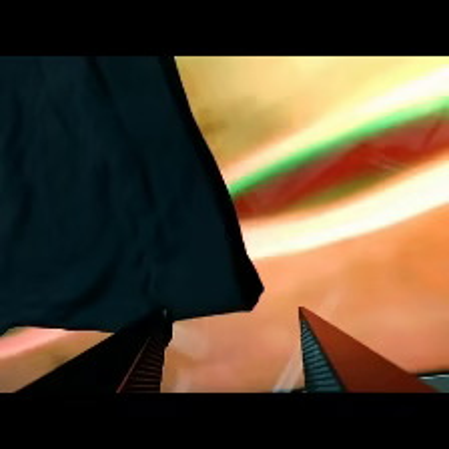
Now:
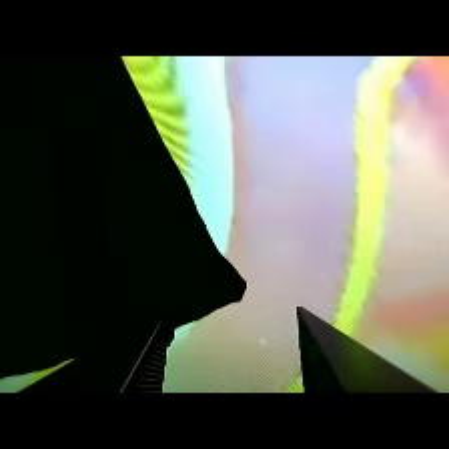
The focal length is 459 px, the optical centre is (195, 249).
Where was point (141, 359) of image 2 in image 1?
on the gripper
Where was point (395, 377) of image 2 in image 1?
on the gripper
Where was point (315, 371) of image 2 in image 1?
on the gripper
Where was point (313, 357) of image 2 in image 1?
on the gripper
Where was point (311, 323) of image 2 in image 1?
on the gripper
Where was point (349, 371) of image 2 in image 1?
on the gripper
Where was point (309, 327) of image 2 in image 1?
on the gripper
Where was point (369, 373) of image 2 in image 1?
on the gripper
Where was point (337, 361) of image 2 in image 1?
on the gripper
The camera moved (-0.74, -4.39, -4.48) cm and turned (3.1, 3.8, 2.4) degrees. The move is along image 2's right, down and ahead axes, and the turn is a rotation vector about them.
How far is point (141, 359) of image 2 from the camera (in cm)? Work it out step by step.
In image 1: it moves with the camera, so can't triangulate
Estimated depth ≈ 12.4 cm
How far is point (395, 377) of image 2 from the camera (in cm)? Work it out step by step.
In image 1: it moves with the camera, so can't triangulate
Estimated depth ≈ 11.2 cm
